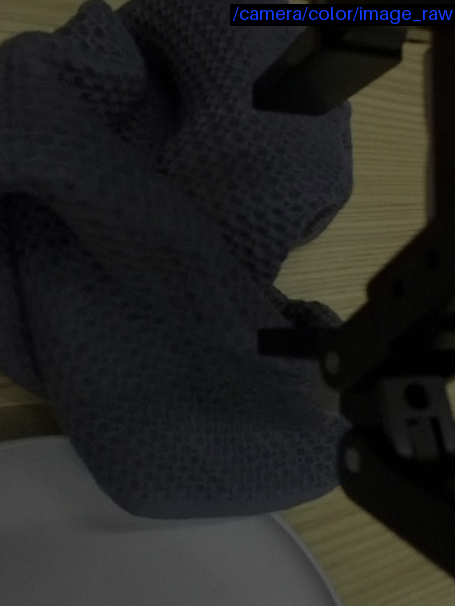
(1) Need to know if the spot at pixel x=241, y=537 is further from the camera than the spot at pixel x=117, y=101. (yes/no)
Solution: yes
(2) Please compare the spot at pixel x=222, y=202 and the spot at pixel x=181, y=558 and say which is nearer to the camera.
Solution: the spot at pixel x=222, y=202
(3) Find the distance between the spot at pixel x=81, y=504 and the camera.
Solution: 0.230 m
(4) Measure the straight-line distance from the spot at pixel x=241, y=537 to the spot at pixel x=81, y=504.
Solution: 0.070 m
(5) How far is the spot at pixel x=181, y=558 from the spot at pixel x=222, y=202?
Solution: 0.143 m
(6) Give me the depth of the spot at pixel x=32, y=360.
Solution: 0.218 m
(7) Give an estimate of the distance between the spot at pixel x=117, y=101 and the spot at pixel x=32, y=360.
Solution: 0.093 m
